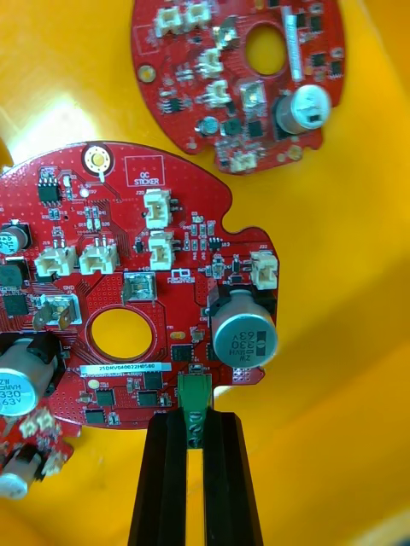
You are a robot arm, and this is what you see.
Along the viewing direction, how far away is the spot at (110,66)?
0.138 meters.
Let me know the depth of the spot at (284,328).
0.176 meters.
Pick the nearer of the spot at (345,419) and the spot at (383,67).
The spot at (383,67).
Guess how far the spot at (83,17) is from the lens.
0.133 meters.
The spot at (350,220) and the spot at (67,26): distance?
0.150 meters.
